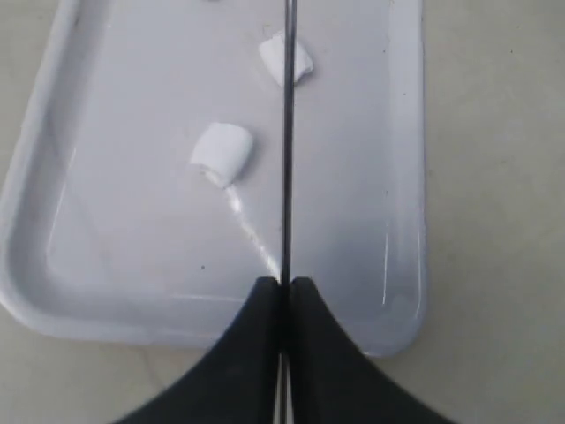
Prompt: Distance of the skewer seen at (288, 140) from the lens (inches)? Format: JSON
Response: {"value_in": 8.9}

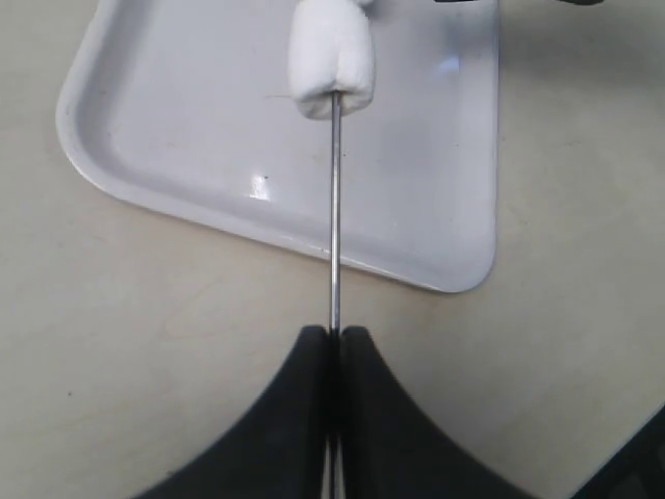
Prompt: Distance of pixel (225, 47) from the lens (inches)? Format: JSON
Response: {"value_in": 8.8}

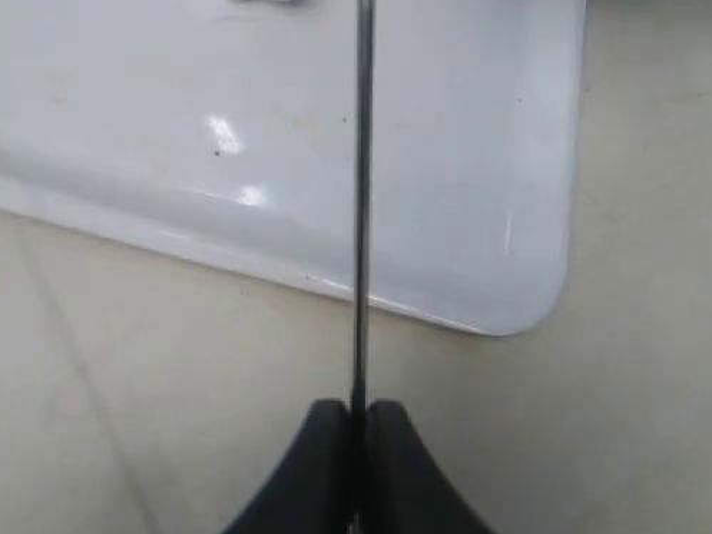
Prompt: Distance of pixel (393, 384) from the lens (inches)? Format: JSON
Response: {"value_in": 7.9}

